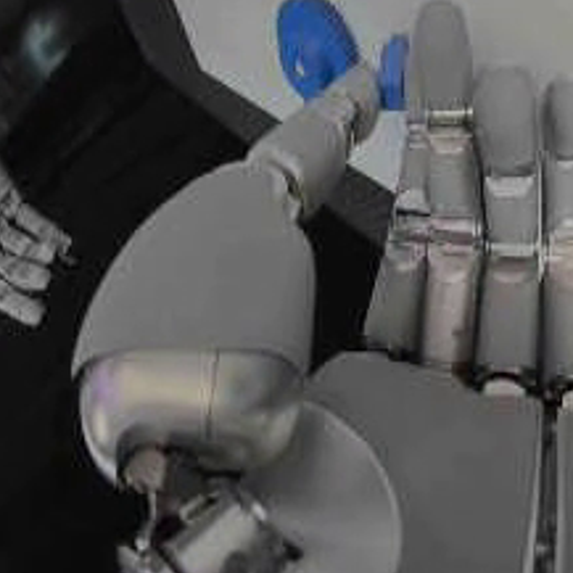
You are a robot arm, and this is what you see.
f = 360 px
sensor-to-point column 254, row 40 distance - 0.234 metres
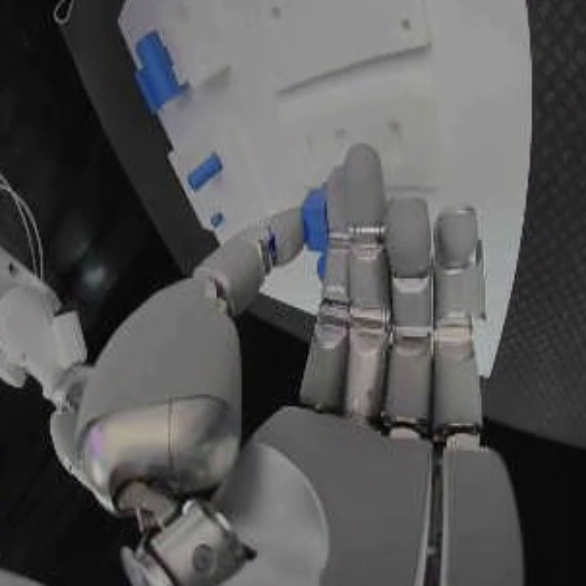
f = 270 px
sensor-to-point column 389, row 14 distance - 0.094 metres
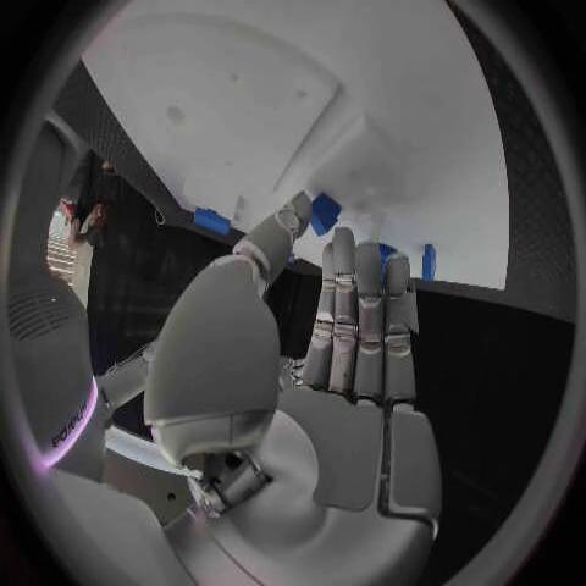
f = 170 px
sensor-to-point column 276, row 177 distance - 0.113 metres
